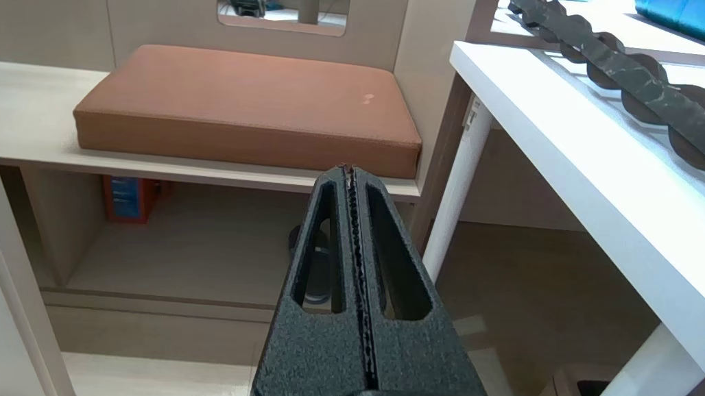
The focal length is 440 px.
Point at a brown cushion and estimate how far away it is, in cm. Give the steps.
Position in the image: (206, 104)
Opposite edges: (89, 93), (413, 123)
Size in pixels = √((413 − 89)² + (123 − 93)²) = 325 px
True size ≈ 66.0 cm
Distance = focal length × true size ÷ size in pixels = 440 × 66.0 ÷ 325 = 89.4 cm
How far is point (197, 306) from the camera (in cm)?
107.0
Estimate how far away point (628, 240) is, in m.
0.306
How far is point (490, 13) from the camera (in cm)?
66.5
